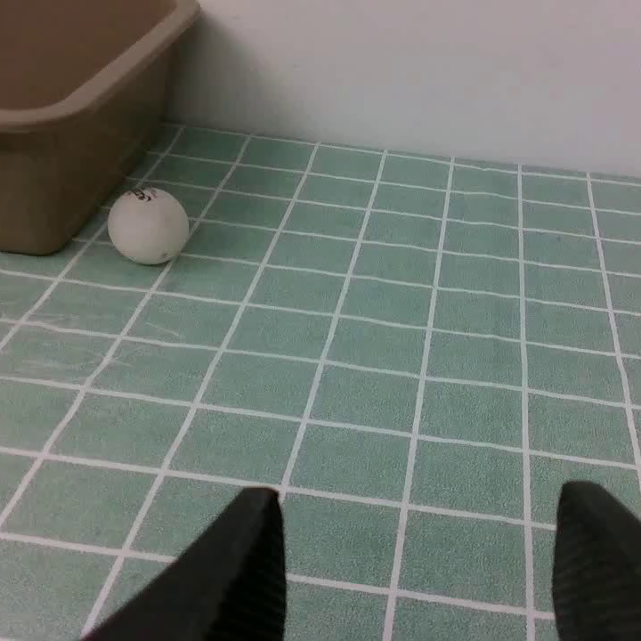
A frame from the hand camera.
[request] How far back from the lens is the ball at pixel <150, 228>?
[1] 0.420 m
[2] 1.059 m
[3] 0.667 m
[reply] 1
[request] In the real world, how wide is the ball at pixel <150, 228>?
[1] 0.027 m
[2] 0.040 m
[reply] 2
